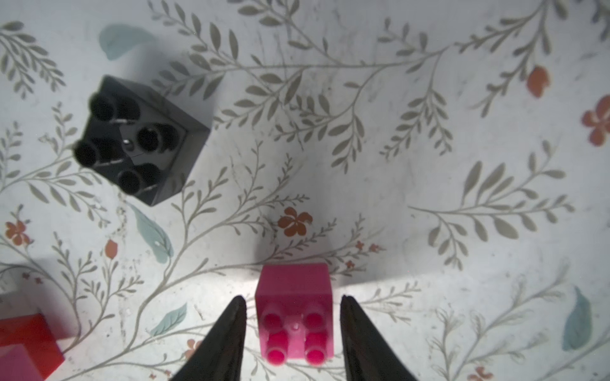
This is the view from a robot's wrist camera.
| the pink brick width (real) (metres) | 0.030 |
